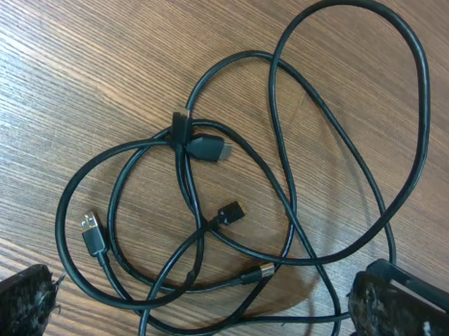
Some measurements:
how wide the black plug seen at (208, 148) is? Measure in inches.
~0.8in

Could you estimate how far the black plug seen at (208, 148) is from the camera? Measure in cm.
~25.0cm

